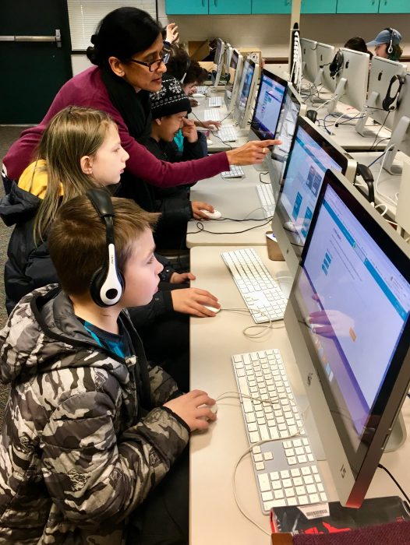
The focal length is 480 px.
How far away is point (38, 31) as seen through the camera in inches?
229

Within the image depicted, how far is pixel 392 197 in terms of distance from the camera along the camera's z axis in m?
2.06

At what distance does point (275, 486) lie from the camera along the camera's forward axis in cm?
82

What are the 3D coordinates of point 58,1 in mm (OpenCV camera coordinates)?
(-1770, -3272, 5738)

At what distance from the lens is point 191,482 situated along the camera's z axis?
2.78ft

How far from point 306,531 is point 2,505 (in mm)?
575

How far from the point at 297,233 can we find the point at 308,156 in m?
0.20

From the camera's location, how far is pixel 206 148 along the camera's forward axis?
2863 millimetres

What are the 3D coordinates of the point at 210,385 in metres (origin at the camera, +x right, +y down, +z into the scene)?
(0.01, 0.26, 1.08)

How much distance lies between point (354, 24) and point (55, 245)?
6.54 metres

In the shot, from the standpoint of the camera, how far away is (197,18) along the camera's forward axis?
6082 millimetres

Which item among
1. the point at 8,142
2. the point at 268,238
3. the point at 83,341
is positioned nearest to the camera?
the point at 83,341

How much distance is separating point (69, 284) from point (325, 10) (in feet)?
20.1

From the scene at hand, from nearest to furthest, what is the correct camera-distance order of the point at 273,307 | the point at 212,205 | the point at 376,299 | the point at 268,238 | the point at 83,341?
the point at 376,299
the point at 83,341
the point at 273,307
the point at 268,238
the point at 212,205

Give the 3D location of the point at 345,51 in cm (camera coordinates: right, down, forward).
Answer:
(99, -155, 334)

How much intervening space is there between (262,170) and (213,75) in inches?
138

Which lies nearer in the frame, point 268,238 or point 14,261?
point 14,261

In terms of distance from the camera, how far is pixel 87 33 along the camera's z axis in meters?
5.95

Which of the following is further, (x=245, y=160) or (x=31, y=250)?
(x=245, y=160)

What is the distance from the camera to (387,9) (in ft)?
19.3

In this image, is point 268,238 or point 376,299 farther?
point 268,238

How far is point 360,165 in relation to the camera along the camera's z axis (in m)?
1.15

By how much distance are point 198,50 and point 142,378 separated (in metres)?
5.88
